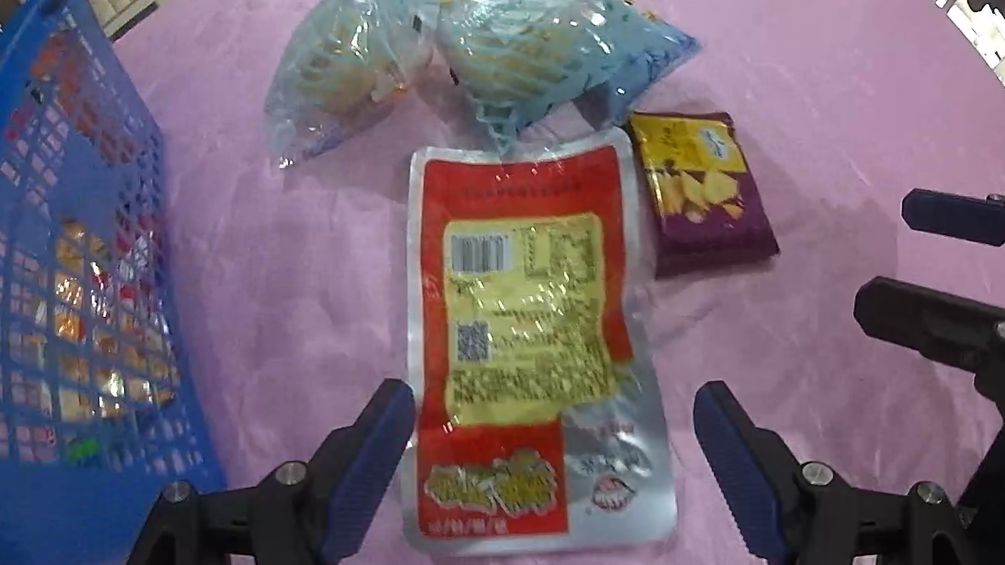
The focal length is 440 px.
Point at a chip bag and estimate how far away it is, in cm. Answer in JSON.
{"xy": [538, 446], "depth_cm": 11.7}
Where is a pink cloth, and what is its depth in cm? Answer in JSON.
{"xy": [855, 95], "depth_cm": 20.9}
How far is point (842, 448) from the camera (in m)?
0.124
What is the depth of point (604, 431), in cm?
12.0
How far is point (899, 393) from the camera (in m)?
0.137
